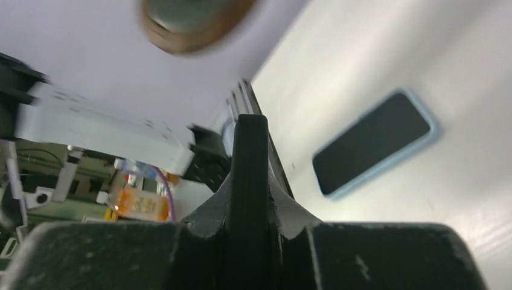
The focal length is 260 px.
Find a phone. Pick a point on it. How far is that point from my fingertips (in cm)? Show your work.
Where the fingertips would meet: pixel (251, 175), depth ≈ 15.0 cm
Phone: pixel (395, 130), depth ≈ 27.8 cm
Forward = object depth − fingertip depth = 27.8 − 15.0 = 12.8 cm
Right of the fingertips ≈ 15.3 cm
Down from the fingertips ≈ -3.4 cm
Distance = √(forward² + right² + down²) = √(12.8² + 15.3² + (-3.4)²) = 20.2 cm
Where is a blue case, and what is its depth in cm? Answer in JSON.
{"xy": [399, 156], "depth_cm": 27.0}
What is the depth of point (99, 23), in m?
0.53
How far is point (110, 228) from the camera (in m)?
0.03
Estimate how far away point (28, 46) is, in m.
0.53
